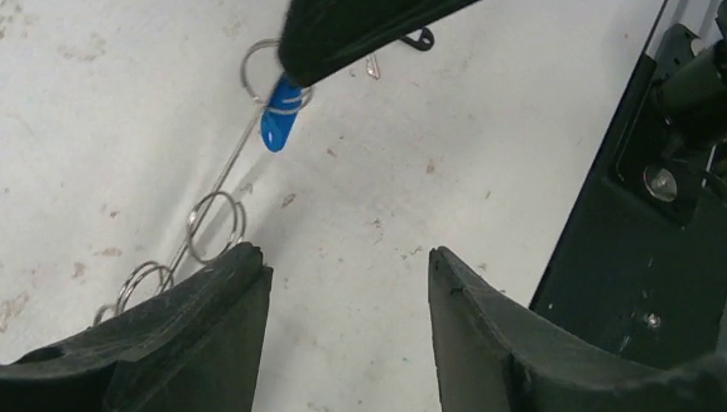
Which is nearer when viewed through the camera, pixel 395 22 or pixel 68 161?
pixel 395 22

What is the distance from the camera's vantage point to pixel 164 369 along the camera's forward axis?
0.254 feet

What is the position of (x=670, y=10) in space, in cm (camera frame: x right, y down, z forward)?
(28.8, -18.3, 50.3)

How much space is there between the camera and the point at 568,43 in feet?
1.442

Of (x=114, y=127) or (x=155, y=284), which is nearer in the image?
(x=155, y=284)

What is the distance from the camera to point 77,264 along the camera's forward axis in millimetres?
268

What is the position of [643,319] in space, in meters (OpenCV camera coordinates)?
(0.185, 0.074, 0.360)

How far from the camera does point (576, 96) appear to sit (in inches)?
16.54

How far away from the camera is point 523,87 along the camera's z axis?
40.5cm

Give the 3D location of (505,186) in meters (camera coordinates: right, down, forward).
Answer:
(0.095, -0.013, 0.367)

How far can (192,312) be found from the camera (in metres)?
0.094

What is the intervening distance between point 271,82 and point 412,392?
201mm

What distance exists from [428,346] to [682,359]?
0.181m

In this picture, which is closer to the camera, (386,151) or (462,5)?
(462,5)

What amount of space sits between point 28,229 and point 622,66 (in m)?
0.443

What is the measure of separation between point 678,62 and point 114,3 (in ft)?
1.463

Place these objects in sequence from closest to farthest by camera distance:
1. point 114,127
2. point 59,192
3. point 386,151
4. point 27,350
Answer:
point 27,350, point 59,192, point 114,127, point 386,151

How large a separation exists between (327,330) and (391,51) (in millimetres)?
197

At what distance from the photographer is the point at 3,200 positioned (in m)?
0.268

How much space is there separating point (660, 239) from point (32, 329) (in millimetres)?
394

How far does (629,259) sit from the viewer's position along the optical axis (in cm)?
37.6

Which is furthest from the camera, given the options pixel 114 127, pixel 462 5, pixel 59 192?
pixel 114 127

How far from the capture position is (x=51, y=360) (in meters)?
0.068
